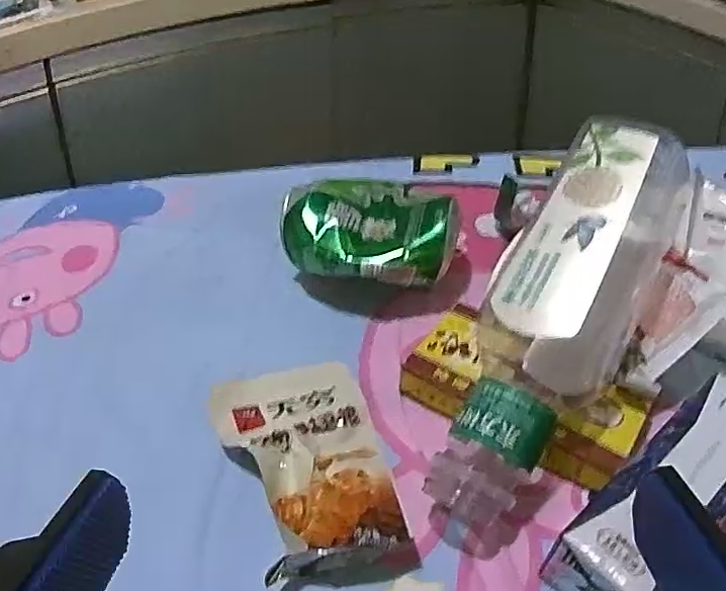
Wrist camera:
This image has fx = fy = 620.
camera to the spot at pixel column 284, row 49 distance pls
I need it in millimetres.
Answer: Somewhere near 760 mm.
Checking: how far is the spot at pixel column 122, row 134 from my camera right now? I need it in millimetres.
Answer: The camera is 699 mm from the spot at pixel column 122, row 134.
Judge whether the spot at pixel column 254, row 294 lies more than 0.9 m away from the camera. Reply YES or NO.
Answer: NO.
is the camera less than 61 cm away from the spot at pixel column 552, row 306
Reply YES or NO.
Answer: YES.
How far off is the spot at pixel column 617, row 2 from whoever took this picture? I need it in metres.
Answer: Estimated at 0.787 m.
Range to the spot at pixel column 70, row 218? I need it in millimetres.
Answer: I'd say 480 mm.
